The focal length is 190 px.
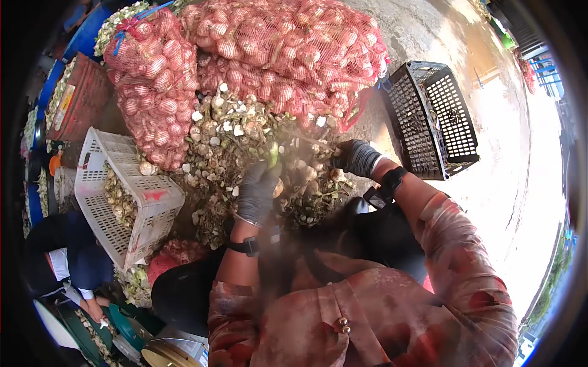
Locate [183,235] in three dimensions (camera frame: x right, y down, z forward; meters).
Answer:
(-0.475, 0.207, 0.682)

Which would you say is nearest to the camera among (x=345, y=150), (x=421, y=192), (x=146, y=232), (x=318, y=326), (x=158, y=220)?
(x=318, y=326)

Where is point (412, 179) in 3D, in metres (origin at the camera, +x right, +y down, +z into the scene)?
(0.217, -0.014, 0.302)

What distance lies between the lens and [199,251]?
0.66m

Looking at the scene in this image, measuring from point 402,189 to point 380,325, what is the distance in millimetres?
239

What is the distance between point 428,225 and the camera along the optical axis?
263mm

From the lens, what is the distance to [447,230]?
0.763ft

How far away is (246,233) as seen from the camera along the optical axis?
1.067 ft

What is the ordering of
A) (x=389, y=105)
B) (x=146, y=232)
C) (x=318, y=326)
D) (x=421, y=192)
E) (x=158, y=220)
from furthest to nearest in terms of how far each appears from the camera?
(x=389, y=105) → (x=158, y=220) → (x=146, y=232) → (x=421, y=192) → (x=318, y=326)

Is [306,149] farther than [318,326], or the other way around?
[306,149]

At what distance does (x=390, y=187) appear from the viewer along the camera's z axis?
1.060ft

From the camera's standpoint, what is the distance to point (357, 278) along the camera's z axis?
0.25 meters

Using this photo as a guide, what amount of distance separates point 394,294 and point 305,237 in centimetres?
47.0

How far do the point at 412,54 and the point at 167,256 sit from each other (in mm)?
1514

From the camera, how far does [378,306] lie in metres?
0.18

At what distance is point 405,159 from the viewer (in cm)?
67.9

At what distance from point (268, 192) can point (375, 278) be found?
239 mm

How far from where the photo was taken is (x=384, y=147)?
68.5 centimetres

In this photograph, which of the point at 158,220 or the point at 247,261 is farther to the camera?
the point at 158,220

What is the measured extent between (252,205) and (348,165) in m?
0.21

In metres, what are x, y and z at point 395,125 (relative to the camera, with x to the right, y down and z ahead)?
(0.415, -0.255, 0.672)

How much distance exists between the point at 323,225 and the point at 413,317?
53.6 centimetres

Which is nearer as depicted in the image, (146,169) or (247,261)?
(247,261)
